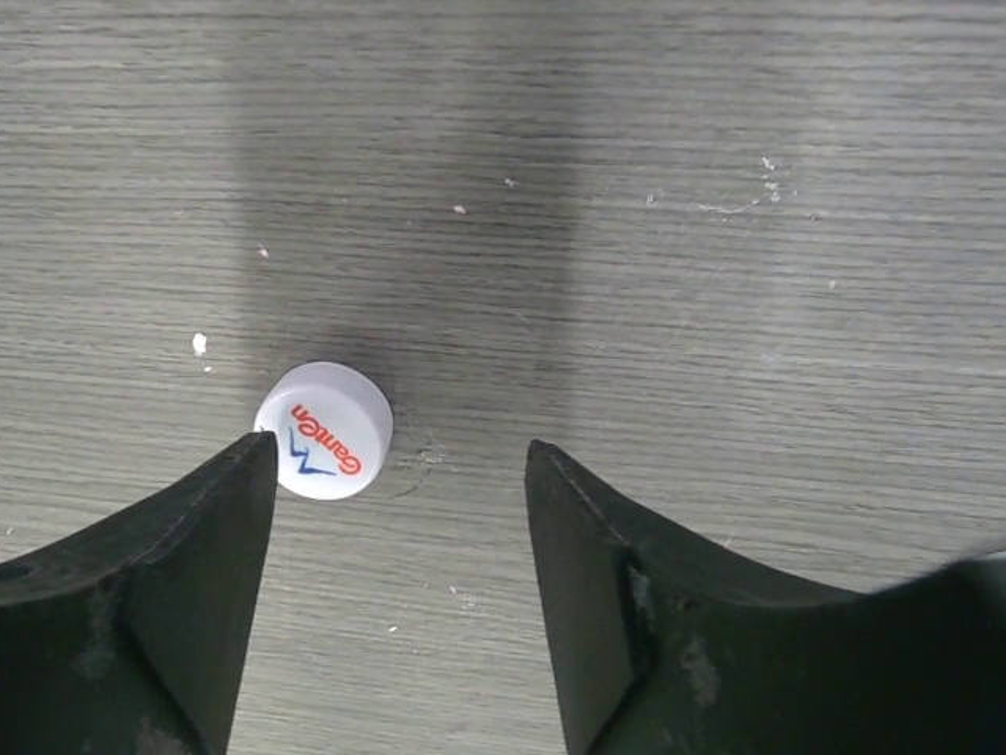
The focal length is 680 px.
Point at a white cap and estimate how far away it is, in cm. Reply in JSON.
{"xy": [326, 412], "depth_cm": 15.3}
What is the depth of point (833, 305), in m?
0.142
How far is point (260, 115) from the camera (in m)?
0.141
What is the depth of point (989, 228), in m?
0.132
